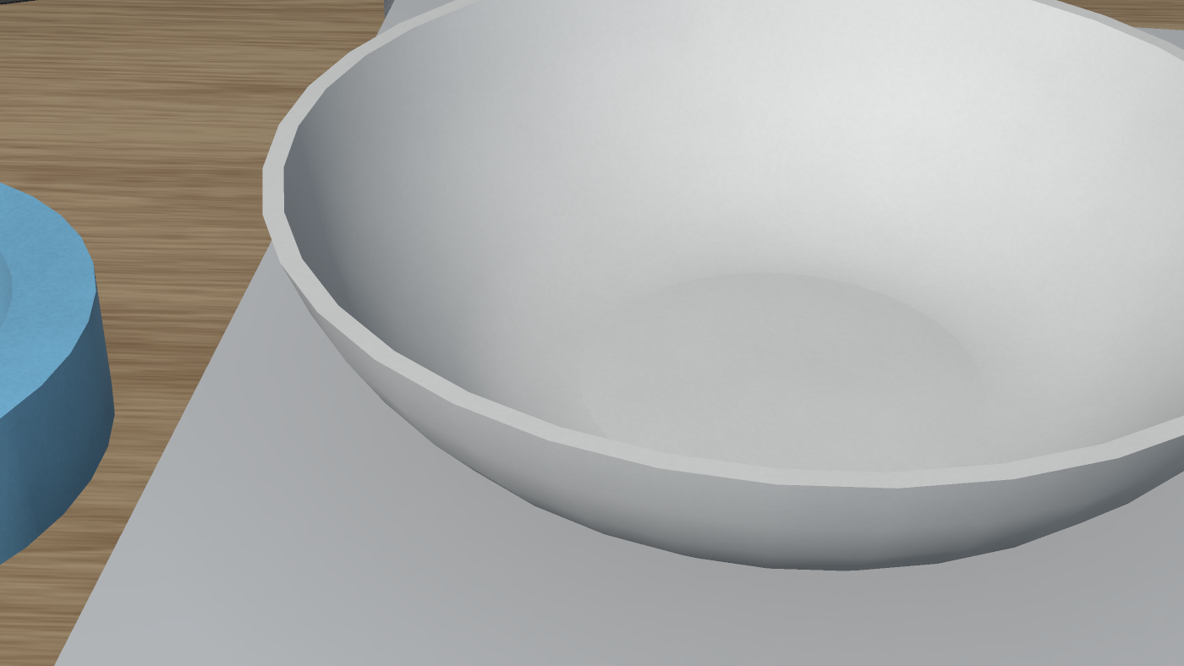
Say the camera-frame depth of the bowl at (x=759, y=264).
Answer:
0.332 meters
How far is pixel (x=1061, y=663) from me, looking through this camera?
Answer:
0.255 meters
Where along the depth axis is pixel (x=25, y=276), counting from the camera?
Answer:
0.307 meters
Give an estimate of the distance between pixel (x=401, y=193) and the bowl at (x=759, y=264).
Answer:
0.064 meters
